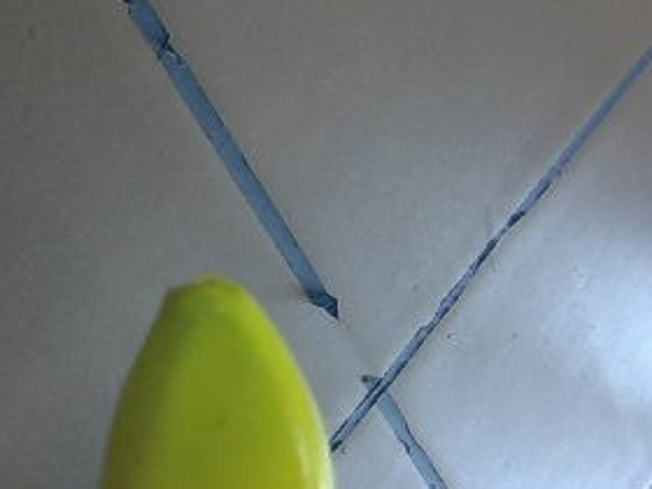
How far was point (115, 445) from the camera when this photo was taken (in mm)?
214

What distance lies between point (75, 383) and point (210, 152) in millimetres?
116

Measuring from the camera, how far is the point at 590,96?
68.0 centimetres

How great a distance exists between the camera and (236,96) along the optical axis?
471 millimetres

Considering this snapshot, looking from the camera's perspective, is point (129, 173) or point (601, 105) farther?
point (601, 105)

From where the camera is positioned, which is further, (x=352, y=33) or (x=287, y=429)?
(x=352, y=33)

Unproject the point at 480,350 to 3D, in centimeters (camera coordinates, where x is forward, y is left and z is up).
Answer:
(68.8, -9.4, -6.5)

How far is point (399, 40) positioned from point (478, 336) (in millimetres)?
218

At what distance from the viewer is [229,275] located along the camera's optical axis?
50.5cm

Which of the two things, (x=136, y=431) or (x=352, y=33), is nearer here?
(x=136, y=431)

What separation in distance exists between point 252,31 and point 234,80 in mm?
22

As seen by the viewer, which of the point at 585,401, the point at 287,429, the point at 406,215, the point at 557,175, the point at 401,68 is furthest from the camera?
the point at 585,401

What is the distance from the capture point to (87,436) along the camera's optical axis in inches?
18.57

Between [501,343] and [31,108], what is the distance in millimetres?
394

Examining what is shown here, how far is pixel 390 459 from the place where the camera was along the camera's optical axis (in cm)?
65.4

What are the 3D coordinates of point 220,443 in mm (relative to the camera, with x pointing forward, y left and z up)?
(186, 18, -34)

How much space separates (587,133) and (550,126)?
4.3cm

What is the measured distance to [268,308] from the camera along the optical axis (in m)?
0.534

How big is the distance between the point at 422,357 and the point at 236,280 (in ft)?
0.569

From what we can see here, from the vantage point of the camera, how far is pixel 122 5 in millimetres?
411

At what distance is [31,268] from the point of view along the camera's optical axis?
42.0 cm

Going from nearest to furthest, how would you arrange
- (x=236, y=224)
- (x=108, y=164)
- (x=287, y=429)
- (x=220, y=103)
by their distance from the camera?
(x=287, y=429) < (x=108, y=164) < (x=220, y=103) < (x=236, y=224)

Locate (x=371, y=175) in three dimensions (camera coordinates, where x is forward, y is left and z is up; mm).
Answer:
(555, -22, 35)
